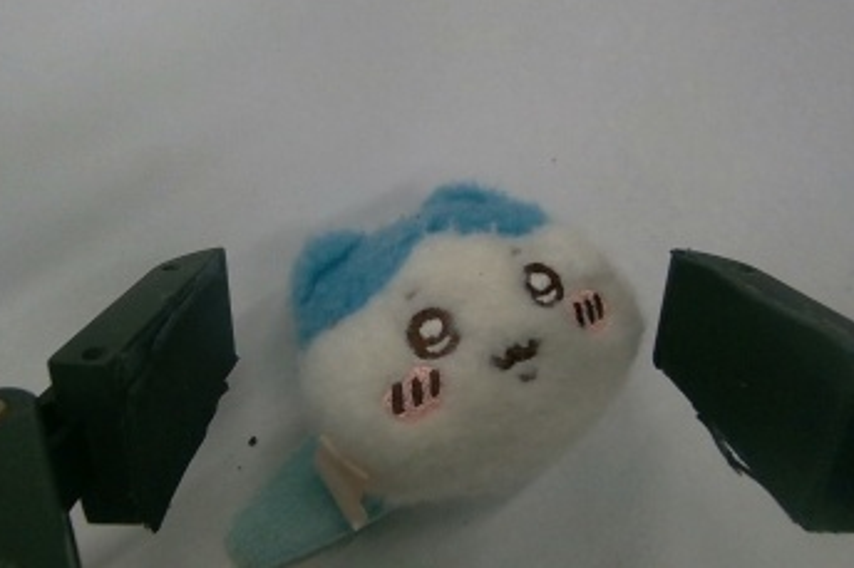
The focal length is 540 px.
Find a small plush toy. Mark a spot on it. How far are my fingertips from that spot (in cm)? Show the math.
Where the fingertips would meet: pixel (438, 301), depth ~ 11.2 cm
Small plush toy: pixel (467, 321), depth ~ 8.5 cm
Ahead = object depth - fingertip depth = 8.5 - 11.2 = -2.7 cm
Right of the fingertips ~ 0.2 cm
Down from the fingertips ~ 0.2 cm
Total distance = sqrt(ahead**2 + right**2 + down**2) = sqrt((-2.7)**2 + 0.2**2 + 0.2**2) = 2.7 cm
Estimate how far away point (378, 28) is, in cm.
13.9
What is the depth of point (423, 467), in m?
0.083
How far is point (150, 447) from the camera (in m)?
0.068
